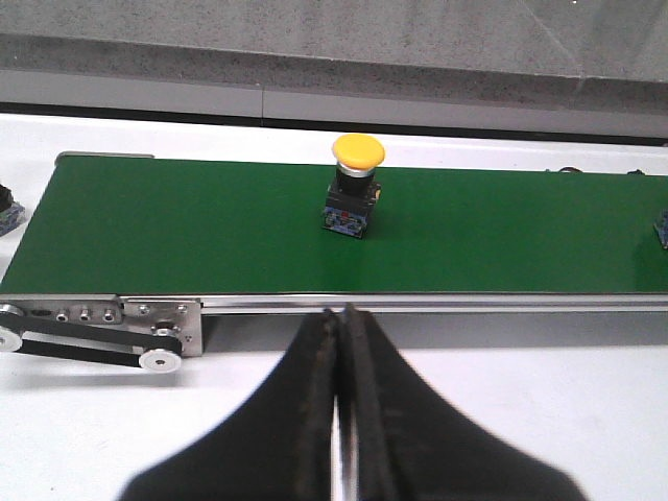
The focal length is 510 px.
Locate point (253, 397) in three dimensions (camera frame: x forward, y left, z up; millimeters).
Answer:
(79, 13, -26)

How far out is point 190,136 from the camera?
588mm

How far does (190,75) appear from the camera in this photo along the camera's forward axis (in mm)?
564

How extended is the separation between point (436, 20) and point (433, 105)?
135mm

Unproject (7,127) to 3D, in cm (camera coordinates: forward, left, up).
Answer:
(56.0, 35.5, 10.8)

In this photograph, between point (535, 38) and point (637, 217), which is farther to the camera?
point (535, 38)

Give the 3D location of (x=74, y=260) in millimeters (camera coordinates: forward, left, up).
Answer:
(355, 179, -23)

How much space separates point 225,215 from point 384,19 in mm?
389

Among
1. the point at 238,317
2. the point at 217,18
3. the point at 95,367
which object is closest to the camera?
the point at 95,367

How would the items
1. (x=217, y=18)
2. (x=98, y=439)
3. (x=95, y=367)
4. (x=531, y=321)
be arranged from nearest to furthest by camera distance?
(x=98, y=439) → (x=95, y=367) → (x=531, y=321) → (x=217, y=18)

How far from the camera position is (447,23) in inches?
26.43

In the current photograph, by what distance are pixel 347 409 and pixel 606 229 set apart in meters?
0.407

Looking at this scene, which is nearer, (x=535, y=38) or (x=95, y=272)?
(x=95, y=272)

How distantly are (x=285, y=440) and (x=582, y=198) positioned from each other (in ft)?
1.527

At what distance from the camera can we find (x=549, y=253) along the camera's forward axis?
16.21 inches

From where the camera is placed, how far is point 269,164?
1.498 feet

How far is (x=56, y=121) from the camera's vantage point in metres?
0.578

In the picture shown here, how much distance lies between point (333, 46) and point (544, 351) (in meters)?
0.386

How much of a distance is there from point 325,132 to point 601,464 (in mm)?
436

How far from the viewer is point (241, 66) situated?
55.9 cm

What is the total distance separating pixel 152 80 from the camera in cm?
57.0

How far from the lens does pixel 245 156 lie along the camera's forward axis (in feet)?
1.885

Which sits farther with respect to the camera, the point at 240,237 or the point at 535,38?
the point at 535,38
